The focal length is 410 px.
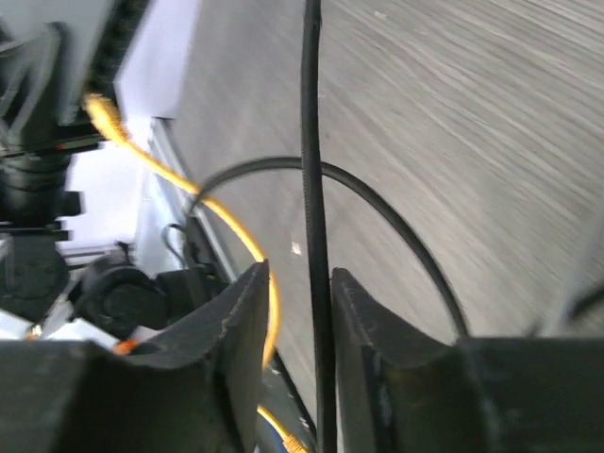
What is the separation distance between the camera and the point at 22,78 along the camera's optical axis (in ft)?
0.849

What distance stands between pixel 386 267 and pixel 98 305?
278 millimetres

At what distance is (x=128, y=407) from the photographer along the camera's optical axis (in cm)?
4.0

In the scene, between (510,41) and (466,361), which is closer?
(466,361)

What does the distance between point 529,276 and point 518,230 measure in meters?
0.023

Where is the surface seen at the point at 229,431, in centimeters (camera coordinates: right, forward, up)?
(-1.3, 7.4, -3.8)

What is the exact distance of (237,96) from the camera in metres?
0.422

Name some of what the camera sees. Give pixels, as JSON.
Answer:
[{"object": "thin black cable", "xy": [311, 142]}]

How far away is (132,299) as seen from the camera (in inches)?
15.66

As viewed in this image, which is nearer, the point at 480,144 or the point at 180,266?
the point at 480,144

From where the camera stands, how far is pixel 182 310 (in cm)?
43.3

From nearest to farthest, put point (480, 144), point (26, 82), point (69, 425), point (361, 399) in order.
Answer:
point (69, 425), point (361, 399), point (480, 144), point (26, 82)

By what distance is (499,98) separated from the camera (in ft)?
0.652

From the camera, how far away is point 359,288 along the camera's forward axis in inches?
4.63

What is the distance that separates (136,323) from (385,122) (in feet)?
1.006

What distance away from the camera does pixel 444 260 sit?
0.759 ft

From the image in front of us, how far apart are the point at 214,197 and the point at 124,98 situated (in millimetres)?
235

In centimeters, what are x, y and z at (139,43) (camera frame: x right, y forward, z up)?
(-21.3, 53.4, 23.9)
